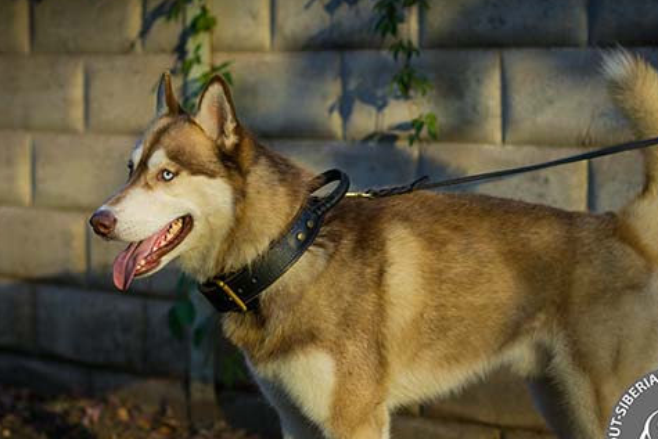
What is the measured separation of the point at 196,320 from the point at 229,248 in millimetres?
1964

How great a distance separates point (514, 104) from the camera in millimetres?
4548

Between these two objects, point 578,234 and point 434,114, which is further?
point 434,114

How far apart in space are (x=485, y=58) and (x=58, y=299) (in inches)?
109

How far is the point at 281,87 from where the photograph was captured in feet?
16.7

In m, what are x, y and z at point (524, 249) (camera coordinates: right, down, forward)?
(0.69, 0.11, 3.77)

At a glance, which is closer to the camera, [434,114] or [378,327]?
[378,327]

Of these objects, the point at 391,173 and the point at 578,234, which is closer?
the point at 578,234

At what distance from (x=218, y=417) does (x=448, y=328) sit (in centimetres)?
210

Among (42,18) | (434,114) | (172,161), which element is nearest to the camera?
(172,161)

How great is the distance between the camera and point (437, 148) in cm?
473

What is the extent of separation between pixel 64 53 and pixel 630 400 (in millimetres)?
3614

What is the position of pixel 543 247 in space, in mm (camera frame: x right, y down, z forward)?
(756, 97, 3758)

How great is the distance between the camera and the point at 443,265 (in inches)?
147

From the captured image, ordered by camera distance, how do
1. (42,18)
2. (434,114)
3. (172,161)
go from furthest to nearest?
(42,18), (434,114), (172,161)

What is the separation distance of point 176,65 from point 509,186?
184 cm

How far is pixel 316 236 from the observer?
358 centimetres

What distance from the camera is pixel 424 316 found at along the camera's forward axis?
3.71m

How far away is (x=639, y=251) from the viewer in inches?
147

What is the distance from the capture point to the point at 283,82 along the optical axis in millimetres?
5098

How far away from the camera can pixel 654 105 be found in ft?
12.0

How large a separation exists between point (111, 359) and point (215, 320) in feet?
2.72

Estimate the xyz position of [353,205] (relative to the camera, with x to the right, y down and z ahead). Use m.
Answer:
(0.09, -0.05, 3.81)
